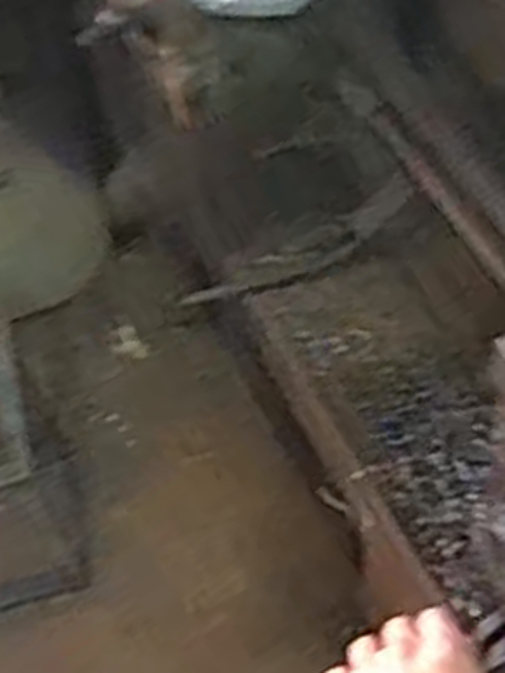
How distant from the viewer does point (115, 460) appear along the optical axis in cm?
174.8

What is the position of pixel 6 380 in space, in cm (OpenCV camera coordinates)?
(-29.1, 5.1, 139.0)

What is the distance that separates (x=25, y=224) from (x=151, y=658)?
59.7cm

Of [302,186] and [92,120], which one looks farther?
[92,120]

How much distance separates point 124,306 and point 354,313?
52.2cm

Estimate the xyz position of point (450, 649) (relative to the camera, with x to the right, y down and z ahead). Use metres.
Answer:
(0.096, 0.151, 0.560)

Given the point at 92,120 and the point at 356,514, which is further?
the point at 92,120

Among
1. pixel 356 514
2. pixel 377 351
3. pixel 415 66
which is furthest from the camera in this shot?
pixel 377 351

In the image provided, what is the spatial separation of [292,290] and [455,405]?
0.265 meters

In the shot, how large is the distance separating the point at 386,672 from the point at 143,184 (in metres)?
1.054

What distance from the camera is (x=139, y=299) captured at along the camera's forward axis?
1.766 meters

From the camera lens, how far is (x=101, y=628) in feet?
5.167

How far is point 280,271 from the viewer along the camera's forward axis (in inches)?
54.67

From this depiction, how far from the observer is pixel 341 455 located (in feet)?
4.095

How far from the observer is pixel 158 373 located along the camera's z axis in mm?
1735

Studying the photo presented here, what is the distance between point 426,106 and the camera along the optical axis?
1.068 m

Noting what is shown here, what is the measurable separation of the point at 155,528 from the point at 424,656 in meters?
1.070

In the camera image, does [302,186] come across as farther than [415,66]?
Yes

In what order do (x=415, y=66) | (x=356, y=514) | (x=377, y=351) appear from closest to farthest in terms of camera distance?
(x=415, y=66)
(x=356, y=514)
(x=377, y=351)

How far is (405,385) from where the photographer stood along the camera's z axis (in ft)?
4.154

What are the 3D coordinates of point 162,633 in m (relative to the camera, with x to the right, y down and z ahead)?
(-0.117, 0.391, 1.557)

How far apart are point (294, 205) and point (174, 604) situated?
0.575m

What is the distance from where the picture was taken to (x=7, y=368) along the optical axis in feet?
4.579
